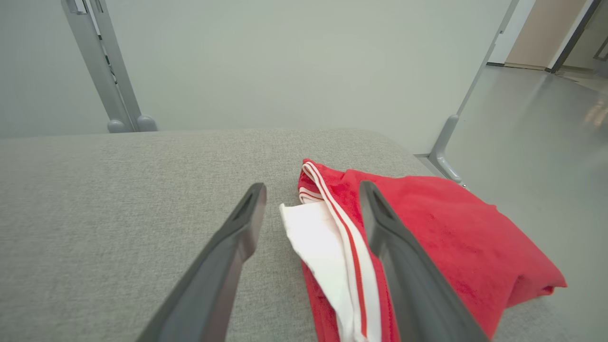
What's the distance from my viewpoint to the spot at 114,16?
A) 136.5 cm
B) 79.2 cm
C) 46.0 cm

C) 46.0 cm

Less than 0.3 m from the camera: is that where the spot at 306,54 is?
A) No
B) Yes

A) No

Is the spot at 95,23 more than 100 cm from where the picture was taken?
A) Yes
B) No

B) No

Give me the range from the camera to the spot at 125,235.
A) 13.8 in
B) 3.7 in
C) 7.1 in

C) 7.1 in

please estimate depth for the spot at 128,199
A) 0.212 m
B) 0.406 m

A) 0.212 m

